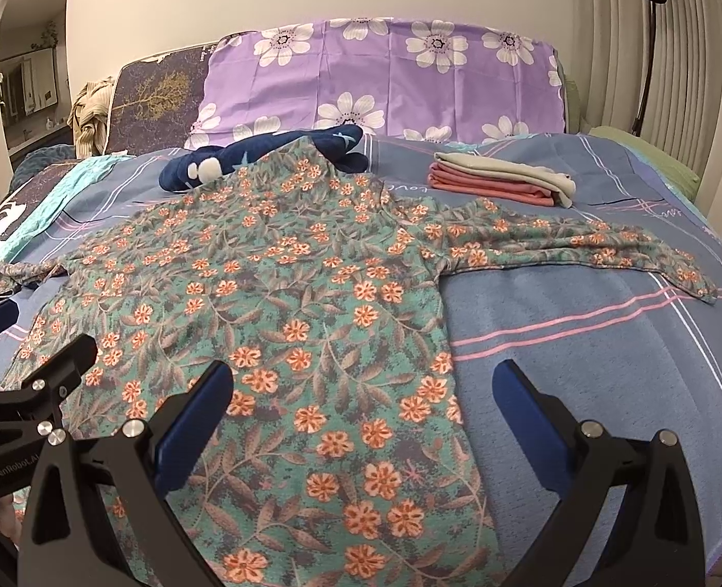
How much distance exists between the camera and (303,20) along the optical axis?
89.5 centimetres

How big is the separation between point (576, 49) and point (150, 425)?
1811mm

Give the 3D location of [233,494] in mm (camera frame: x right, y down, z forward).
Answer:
(-64, 103, 126)

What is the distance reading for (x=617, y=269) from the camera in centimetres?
25.0

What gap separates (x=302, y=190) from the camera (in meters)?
0.403

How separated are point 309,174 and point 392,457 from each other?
37.3cm

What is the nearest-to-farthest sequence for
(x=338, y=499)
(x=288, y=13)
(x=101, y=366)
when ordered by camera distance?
1. (x=338, y=499)
2. (x=101, y=366)
3. (x=288, y=13)

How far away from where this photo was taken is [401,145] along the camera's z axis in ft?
2.362

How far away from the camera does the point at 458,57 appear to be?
0.893 m

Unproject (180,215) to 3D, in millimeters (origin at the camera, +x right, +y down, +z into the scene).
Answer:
(-257, -106, 385)

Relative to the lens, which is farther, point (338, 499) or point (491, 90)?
point (491, 90)

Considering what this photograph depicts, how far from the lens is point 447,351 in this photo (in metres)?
0.206

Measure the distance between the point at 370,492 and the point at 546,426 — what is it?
0.102 meters

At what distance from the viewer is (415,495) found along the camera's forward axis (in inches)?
5.25

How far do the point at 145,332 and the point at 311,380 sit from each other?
0.144 meters

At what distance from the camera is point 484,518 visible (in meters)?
0.118

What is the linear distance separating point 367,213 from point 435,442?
26.6 cm

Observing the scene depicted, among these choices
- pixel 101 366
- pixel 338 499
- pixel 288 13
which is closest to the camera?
pixel 338 499

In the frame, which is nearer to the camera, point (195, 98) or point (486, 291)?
point (486, 291)

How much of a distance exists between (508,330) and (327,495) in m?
0.171

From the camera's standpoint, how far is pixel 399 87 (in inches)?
36.71

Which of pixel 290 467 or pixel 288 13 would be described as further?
pixel 288 13

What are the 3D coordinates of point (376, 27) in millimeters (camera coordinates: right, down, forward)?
(57, -990, 868)
